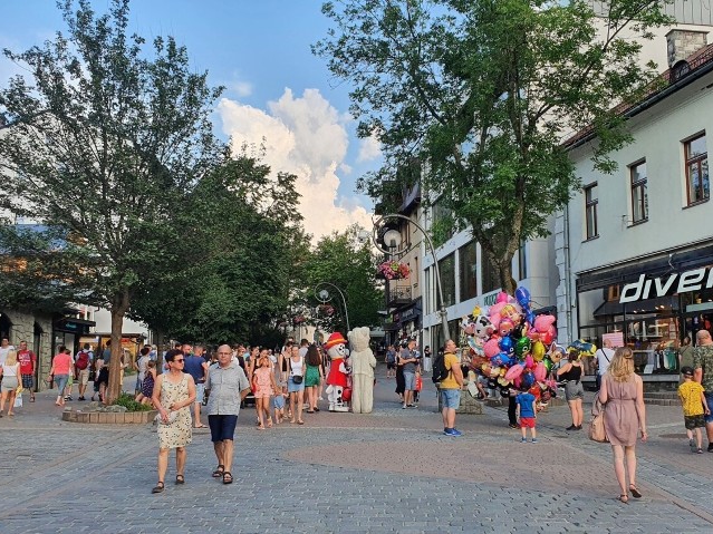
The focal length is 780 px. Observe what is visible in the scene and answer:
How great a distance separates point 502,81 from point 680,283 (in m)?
7.21

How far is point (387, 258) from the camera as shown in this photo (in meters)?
58.4

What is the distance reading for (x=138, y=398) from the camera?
1790cm

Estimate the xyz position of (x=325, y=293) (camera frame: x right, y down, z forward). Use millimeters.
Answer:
(-1839, 1582, 46034)

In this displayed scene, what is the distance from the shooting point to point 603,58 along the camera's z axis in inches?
763

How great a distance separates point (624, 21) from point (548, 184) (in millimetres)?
5253

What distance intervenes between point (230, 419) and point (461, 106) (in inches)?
523

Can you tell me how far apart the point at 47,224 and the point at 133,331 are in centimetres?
5728

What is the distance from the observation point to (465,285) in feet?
130

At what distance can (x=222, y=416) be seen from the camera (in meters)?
9.39

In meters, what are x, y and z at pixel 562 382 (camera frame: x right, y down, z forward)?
(4.09, 2.30, 15.34)

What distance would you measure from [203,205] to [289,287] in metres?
22.1

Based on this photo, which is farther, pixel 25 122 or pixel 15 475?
pixel 25 122

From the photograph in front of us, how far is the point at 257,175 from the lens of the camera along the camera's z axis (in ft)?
71.6

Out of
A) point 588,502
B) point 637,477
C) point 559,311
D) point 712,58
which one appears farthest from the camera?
point 559,311

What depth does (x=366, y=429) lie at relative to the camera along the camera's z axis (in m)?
15.3

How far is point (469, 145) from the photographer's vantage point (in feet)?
75.1

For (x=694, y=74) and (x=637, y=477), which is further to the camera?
(x=694, y=74)

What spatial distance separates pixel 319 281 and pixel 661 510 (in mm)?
53124

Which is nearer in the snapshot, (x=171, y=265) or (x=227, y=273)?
(x=171, y=265)

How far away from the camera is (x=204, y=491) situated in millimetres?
8602

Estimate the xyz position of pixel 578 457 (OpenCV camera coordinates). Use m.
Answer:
(3.20, 2.75, 11.14)

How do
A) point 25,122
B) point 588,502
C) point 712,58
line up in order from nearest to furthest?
1. point 588,502
2. point 25,122
3. point 712,58
